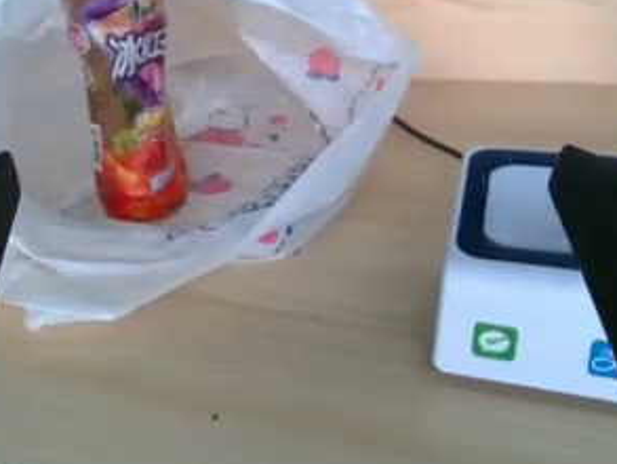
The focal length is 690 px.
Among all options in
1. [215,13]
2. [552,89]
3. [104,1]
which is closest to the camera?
[104,1]

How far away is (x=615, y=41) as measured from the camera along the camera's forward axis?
0.63m

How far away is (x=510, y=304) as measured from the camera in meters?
0.31

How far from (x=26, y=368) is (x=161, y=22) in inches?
8.66

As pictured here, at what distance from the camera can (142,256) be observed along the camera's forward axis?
41.2 centimetres

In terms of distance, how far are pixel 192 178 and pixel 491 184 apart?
0.24 meters

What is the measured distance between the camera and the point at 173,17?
532 millimetres

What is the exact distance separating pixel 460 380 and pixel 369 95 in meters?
0.24

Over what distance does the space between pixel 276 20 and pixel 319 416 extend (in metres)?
0.31

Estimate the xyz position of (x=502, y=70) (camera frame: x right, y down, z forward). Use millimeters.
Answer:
(179, -151, 663)

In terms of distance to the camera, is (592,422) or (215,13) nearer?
(592,422)

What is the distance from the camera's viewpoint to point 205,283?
1.351 ft

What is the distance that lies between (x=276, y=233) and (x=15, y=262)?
0.15 meters

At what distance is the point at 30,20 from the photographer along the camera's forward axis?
1.610 feet

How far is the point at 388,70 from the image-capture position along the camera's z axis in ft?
1.65

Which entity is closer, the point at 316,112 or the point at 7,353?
the point at 7,353

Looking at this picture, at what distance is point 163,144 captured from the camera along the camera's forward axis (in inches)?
17.85

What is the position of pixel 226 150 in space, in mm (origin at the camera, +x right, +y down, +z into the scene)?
(-68, -66, 561)

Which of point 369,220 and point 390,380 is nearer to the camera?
point 390,380

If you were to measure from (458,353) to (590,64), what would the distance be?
1.384ft

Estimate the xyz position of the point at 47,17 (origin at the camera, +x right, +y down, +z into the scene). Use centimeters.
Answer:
(-19.7, -16.1, 49.9)

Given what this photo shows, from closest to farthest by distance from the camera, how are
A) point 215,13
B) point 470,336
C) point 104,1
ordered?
point 470,336 < point 104,1 < point 215,13

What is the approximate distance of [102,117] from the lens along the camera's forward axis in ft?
1.44
